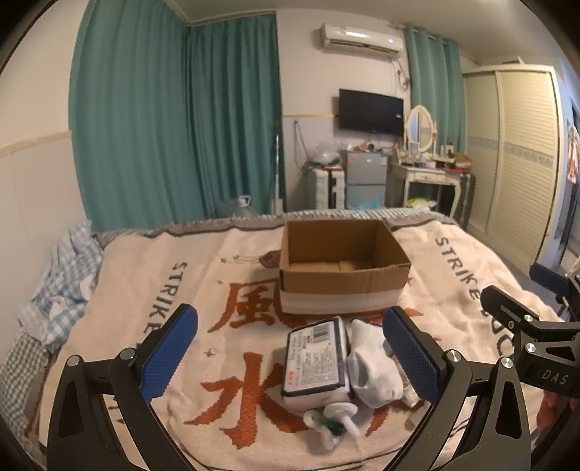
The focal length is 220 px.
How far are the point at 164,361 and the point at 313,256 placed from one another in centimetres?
46.5

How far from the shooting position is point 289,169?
219.3cm

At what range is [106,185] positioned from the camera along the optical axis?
83.2 centimetres

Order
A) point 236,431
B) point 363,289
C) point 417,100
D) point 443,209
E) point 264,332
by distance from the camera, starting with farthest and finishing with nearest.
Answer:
point 443,209, point 417,100, point 264,332, point 363,289, point 236,431

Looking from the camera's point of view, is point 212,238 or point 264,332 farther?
point 212,238

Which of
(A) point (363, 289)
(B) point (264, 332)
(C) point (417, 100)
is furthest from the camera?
(C) point (417, 100)

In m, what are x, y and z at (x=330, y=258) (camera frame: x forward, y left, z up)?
(0.523, -0.099, -0.034)

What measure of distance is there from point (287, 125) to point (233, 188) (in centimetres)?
86.5

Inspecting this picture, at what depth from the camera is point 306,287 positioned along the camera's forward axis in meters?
0.337

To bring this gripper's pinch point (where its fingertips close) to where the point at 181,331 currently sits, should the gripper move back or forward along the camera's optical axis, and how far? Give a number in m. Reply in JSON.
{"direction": "back", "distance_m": 0.042}

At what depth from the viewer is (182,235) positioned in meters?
0.661

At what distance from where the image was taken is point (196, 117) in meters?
1.842

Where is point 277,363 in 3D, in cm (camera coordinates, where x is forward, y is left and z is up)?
(30.8, 1.6, -18.3)

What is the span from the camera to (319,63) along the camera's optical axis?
169.4 centimetres

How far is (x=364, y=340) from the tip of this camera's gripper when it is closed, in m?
0.174

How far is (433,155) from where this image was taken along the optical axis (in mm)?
1967

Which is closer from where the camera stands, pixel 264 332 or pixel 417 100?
pixel 264 332

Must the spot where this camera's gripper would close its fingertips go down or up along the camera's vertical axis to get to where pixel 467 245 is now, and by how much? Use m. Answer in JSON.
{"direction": "up", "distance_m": 0.029}

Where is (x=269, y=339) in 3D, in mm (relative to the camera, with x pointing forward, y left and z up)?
(350, 30, -160)

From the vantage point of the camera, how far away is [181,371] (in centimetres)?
29.3

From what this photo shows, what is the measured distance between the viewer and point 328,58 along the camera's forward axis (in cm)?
166.2

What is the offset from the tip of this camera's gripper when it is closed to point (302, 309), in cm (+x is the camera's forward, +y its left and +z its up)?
(23.0, -2.4, -7.4)

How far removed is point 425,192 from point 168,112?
2.675 m

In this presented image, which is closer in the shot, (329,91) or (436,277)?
(436,277)

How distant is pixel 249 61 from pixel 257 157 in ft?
3.550

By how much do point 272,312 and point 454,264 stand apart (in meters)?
0.449

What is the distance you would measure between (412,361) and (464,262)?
21.22 inches
